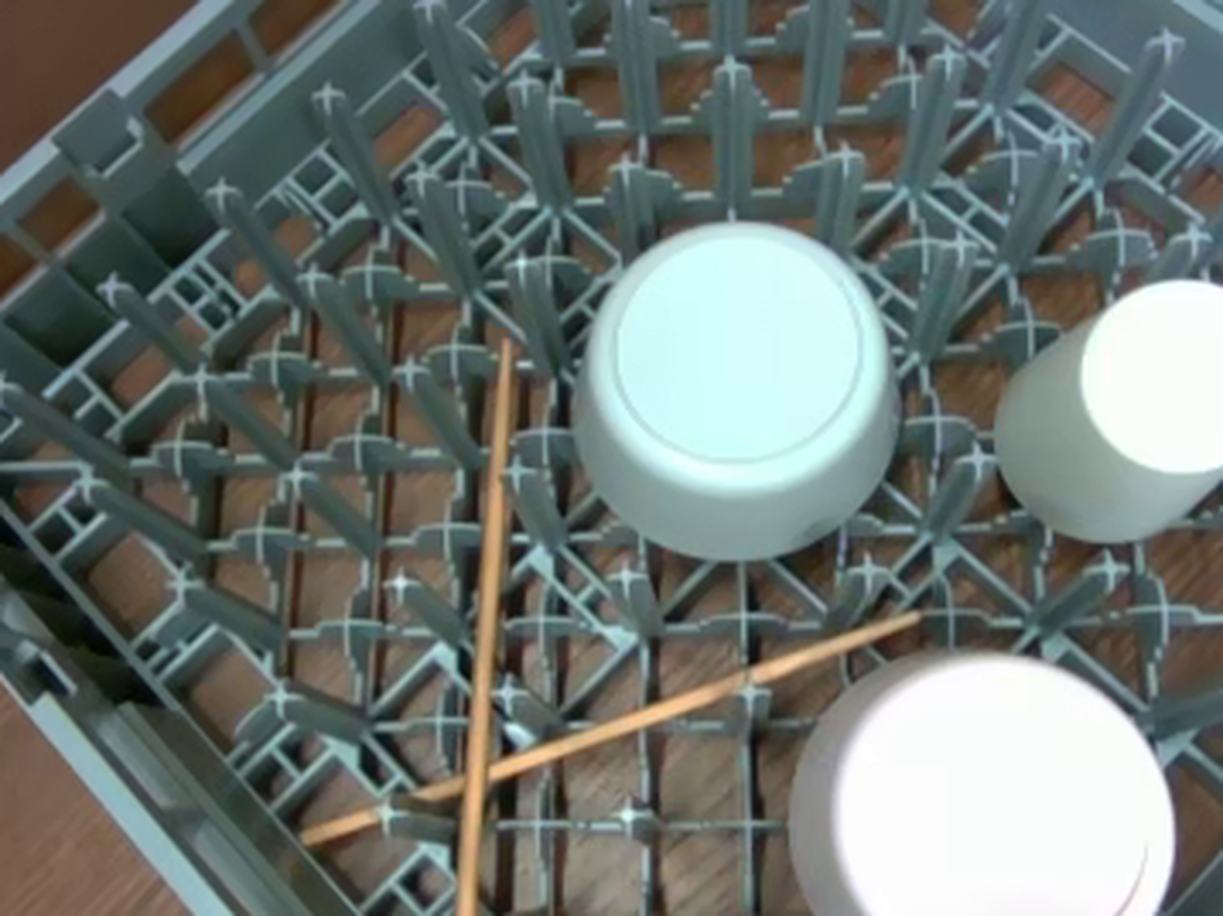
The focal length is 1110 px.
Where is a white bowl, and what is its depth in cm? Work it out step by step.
Position in the image: (736, 415)
Endpoints: (734, 223), (734, 558)
Apparent span = 558 − 223 = 335 px
Actual span ≈ 11.2 cm
Depth = focal length × actual span / apparent span = 1110 × 11.2 / 335 = 37.1 cm
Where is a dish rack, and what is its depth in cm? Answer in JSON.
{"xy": [134, 408], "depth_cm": 46.8}
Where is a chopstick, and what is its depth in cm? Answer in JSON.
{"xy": [790, 664], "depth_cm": 38.1}
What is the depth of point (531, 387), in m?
0.460
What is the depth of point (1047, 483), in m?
0.370
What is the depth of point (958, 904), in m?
0.309
